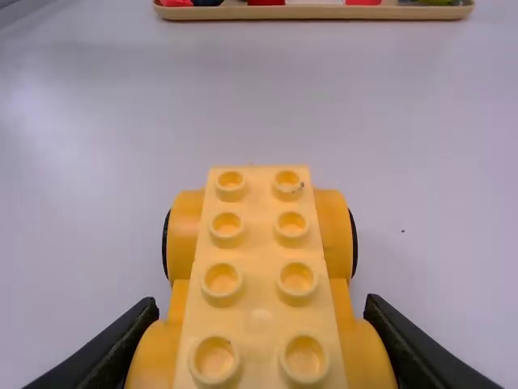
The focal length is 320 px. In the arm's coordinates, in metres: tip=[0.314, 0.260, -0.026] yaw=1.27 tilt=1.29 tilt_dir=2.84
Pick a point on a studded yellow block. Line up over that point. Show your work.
Studded yellow block: at (260, 328)
Spot straight below the gripper: (262, 314)
Offset right in the image ~ -0.001 m
Offset up in the image ~ -0.017 m
Image right, in the arm's axes = (cos(yaw), sin(yaw)) = (cos(1.27), sin(1.27)) = (0.296, 0.955)
Image up, in the arm's axes = (-sin(yaw), cos(yaw)) = (-0.955, 0.296)
Move = offset right * image right + offset up * image up = -0.001 * (0.296, 0.955) + (-0.017) * (-0.955, 0.296) = (0.016, -0.006) m
Target = tip + move = (0.314, 0.260) + (0.016, -0.006) = (0.330, 0.254) m
Distance to move = sqrt(0.016**2 + (-0.006)**2) = 0.017 m
Lined up to begin with (within 0.02 m)? 0.017 < 0.02, so yes
